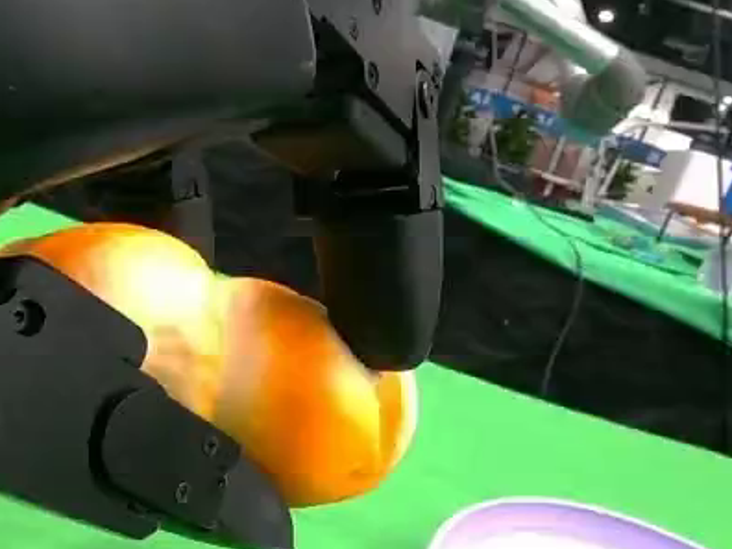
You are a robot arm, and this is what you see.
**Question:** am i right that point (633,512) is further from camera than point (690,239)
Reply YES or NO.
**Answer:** NO

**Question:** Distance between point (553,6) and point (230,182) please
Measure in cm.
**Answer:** 88.0 centimeters

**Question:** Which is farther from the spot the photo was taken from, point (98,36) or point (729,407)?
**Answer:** point (729,407)

